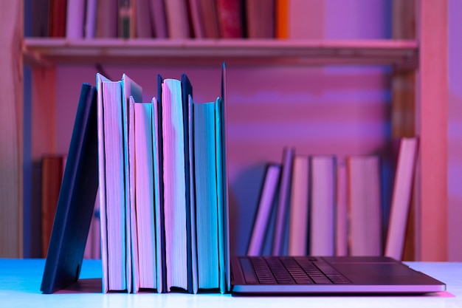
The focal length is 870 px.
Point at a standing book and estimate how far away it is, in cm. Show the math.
Position in the image: (173, 184)
Edges: (170, 79), (179, 287)
Apparent size = √((179 - 170)² + (287 - 79)²) = 208 px
Actual size ≈ 20.4 cm
Distance from the camera = focal length × actual size / apparent size = 870 × 20.4 / 208 = 85.3 cm
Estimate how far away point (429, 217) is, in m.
1.408
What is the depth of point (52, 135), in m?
1.619
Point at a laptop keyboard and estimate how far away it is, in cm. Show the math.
Position in the image: (290, 271)
Edges: (242, 267), (349, 281)
Apparent size = √((349 - 242)² + (281 - 267)²) = 108 px
Actual size ≈ 11.4 cm
Distance from the camera = focal length × actual size / apparent size = 870 × 11.4 / 108 = 91.8 cm
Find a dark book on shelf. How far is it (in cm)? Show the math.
Position in the image: (74, 199)
Edges: (59, 289), (93, 86)
Apparent size = √((93 - 59)² + (289 - 86)²) = 206 px
Actual size ≈ 20.2 cm
Distance from the camera = focal length × actual size / apparent size = 870 × 20.2 / 206 = 85.3 cm
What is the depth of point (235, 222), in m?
1.629
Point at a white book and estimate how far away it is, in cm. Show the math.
Position in the image: (111, 185)
Edges: (108, 80), (114, 289)
Apparent size = √((114 - 108)² + (289 - 80)²) = 209 px
Actual size ≈ 20.5 cm
Distance from the camera = focal length × actual size / apparent size = 870 × 20.5 / 209 = 85.3 cm
